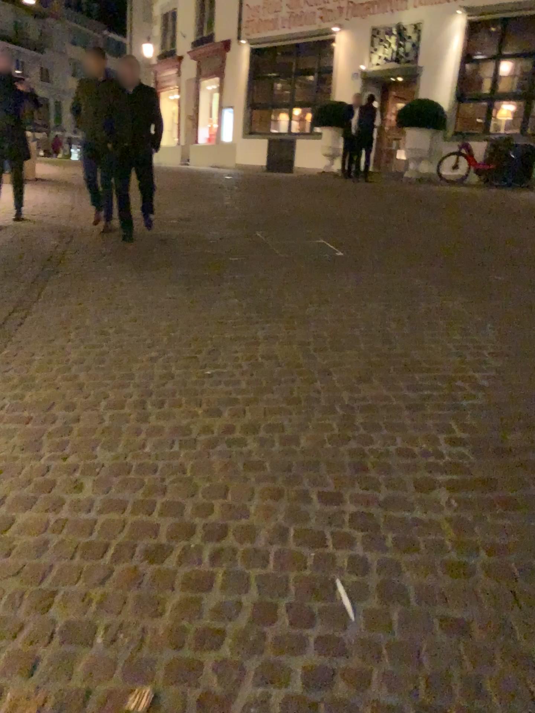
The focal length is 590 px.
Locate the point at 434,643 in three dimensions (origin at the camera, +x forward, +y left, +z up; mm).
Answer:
(1602, -457, -801)

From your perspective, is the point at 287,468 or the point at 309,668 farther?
the point at 287,468

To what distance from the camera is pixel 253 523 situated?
80.4 inches

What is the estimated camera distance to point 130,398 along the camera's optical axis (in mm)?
2895

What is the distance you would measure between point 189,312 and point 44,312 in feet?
3.23

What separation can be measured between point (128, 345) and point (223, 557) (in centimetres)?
190

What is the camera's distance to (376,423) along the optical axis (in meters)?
2.73

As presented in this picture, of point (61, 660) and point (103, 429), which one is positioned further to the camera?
point (103, 429)

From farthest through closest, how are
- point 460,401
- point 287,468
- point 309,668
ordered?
point 460,401 → point 287,468 → point 309,668

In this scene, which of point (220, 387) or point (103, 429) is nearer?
point (103, 429)

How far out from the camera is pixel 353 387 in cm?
308

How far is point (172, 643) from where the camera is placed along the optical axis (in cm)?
158

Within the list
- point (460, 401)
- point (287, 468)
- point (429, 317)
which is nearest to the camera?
point (287, 468)

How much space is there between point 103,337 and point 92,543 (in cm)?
189

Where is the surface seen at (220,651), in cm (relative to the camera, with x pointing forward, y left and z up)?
(155, 12, -80)

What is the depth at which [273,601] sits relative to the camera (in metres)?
1.72

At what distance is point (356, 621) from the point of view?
1.66 meters

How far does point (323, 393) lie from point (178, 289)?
76.6 inches

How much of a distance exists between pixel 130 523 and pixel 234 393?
1065mm

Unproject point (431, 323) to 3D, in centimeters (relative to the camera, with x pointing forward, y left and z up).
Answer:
(402, -113, 17)

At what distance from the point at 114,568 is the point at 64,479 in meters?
0.56

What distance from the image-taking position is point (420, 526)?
6.77 ft

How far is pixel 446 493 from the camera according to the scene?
225 cm
